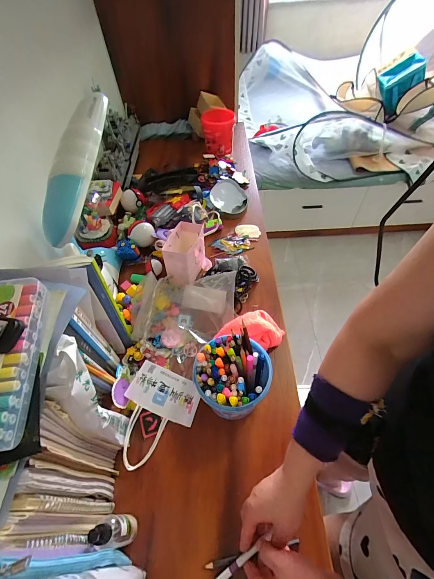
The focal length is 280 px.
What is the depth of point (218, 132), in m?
1.030
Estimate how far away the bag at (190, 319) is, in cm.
65.1
